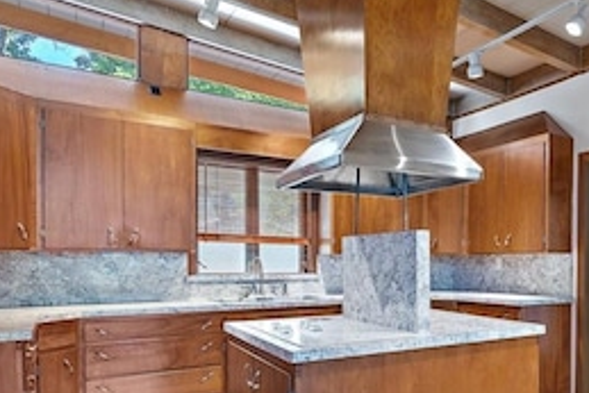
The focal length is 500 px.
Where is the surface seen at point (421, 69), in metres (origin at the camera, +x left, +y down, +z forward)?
(-0.65, -0.59, 2.42)

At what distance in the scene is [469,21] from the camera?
11.6 ft

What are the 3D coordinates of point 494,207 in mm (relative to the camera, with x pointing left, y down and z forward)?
(-1942, 117, 4431)

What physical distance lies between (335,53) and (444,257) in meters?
3.72

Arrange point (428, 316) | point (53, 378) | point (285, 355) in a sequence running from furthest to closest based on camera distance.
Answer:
point (53, 378), point (428, 316), point (285, 355)

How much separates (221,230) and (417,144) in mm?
2776

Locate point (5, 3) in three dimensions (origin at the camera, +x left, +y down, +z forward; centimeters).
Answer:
(182, -125, 440)

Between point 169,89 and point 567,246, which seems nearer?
point 567,246

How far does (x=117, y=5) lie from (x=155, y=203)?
4.66 ft

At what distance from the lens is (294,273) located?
487cm

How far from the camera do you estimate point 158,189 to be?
169 inches

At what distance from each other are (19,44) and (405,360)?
3.77 m

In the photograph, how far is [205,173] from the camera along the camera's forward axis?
15.7 feet

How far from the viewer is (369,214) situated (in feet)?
16.8

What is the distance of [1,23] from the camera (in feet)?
14.4

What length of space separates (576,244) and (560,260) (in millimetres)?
224

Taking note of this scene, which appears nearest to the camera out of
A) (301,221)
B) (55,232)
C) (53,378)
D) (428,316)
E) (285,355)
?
(285,355)

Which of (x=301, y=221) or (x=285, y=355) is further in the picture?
(x=301, y=221)

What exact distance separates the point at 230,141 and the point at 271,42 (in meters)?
0.93

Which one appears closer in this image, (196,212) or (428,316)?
(428,316)

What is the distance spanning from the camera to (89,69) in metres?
4.59

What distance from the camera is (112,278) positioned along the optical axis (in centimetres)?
434

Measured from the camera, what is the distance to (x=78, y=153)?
13.5 ft
